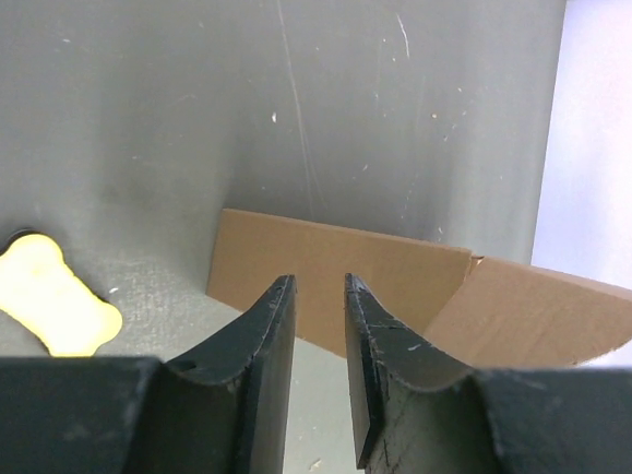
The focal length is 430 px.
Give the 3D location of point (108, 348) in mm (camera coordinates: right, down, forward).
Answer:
(-124, 67, 254)

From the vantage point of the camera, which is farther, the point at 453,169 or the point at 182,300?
the point at 453,169

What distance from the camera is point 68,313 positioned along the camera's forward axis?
0.22m

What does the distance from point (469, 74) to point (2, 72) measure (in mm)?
464

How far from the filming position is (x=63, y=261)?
0.21m

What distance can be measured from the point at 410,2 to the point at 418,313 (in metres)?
0.34

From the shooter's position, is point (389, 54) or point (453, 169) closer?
point (389, 54)

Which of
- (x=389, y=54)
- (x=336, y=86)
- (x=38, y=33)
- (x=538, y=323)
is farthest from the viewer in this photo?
(x=389, y=54)

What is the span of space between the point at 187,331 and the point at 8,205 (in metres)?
0.13

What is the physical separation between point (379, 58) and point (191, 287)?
26.0cm

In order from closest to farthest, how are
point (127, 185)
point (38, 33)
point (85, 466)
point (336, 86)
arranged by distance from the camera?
1. point (85, 466)
2. point (38, 33)
3. point (127, 185)
4. point (336, 86)

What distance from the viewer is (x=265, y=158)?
1.027 ft

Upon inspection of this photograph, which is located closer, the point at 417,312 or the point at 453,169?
the point at 417,312

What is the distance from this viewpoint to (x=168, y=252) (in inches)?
10.68

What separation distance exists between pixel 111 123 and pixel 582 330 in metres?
0.24

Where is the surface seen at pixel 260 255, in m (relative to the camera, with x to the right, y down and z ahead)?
(-0.034, 0.011, 0.260)

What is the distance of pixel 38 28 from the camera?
205 millimetres

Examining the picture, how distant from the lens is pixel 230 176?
294 mm

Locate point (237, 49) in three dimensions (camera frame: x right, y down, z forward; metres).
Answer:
(-0.053, -0.125, 0.282)

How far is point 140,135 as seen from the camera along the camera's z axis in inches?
9.73

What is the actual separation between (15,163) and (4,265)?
5.1 cm

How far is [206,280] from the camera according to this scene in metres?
0.29

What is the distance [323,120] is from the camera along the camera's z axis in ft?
1.14
